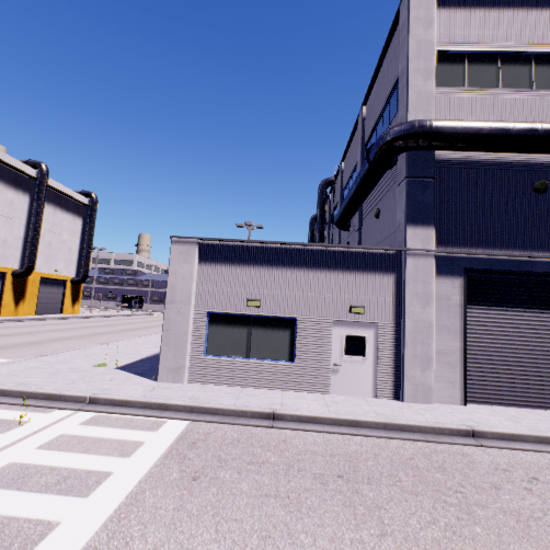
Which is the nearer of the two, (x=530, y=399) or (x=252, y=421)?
(x=252, y=421)

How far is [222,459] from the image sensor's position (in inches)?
271

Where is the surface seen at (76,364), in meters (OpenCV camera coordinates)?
(-7.81, 3.49, 13.63)

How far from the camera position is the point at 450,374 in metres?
11.7

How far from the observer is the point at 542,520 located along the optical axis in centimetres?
567

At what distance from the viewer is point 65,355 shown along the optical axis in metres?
15.4

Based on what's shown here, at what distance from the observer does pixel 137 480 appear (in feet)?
19.2

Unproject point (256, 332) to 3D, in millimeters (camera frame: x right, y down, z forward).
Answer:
(-642, 1958, 12085)

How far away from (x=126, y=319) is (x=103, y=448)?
44774mm

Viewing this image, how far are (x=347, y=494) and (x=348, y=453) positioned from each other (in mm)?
1786

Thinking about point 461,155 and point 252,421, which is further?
point 461,155

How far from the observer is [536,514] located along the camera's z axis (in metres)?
5.85

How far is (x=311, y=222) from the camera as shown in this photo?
158 feet

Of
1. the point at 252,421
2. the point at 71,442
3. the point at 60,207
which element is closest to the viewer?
the point at 71,442

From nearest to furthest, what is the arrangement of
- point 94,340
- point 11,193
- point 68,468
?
1. point 68,468
2. point 94,340
3. point 11,193

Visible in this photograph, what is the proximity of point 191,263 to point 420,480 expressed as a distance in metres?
8.77

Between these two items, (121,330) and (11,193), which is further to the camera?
(11,193)

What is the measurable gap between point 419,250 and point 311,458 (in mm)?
7575

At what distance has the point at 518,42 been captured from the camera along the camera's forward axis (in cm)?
1265

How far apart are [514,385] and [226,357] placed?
9.50 metres

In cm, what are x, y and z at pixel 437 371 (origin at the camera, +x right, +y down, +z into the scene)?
(525, 313, 1168)

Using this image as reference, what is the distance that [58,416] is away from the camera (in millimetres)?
8500

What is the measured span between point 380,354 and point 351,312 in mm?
1658
